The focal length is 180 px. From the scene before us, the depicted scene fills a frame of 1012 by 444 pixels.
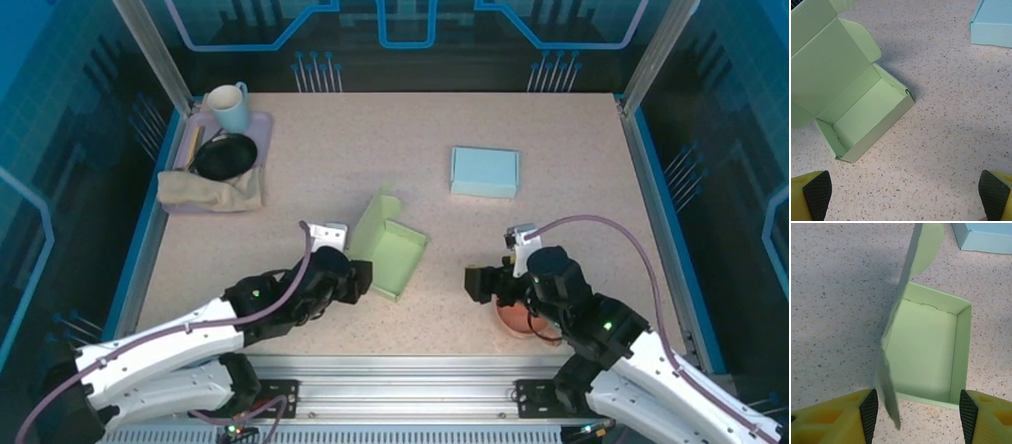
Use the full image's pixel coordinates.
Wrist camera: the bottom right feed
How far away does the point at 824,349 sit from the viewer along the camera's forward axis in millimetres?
237

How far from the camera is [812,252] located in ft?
0.955

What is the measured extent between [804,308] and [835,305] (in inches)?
1.58

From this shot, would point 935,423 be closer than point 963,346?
Yes

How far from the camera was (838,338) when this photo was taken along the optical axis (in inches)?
9.68

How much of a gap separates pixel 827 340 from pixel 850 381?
0.062 m

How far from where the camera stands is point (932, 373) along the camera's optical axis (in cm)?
24.7

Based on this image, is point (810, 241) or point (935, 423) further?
point (810, 241)

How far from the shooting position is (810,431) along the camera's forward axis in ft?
0.197

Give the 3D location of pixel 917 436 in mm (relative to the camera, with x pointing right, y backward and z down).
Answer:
(20, -215, 125)

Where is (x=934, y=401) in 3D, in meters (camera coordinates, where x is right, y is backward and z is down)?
(0.037, -0.196, 0.076)

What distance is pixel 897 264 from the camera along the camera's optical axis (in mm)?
311

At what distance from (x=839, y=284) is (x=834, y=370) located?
0.128 metres

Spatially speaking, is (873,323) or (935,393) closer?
(935,393)

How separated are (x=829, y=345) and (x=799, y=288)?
9.7cm

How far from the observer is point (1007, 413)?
0.066m

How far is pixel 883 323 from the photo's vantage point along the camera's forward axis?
265 mm
